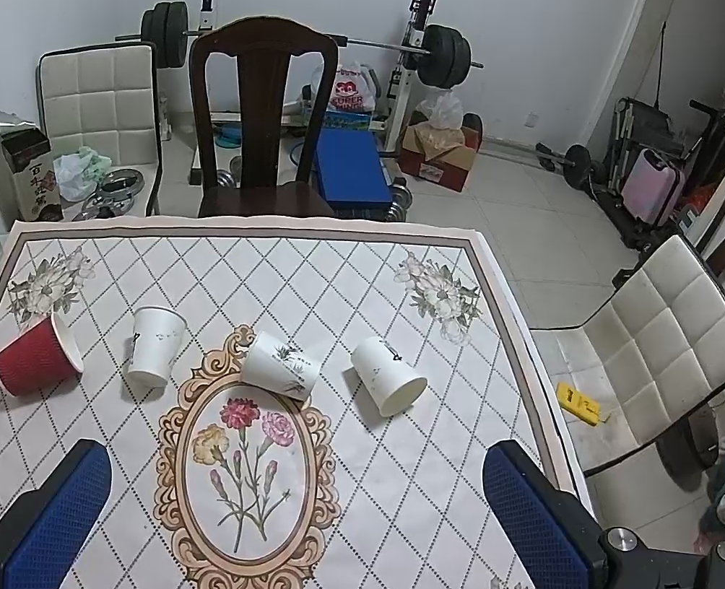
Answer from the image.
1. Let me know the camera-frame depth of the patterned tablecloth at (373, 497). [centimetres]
50.0
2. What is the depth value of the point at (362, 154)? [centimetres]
193.7
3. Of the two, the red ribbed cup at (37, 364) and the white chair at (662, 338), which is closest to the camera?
red ribbed cup
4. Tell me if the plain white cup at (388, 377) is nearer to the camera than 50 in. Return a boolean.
true
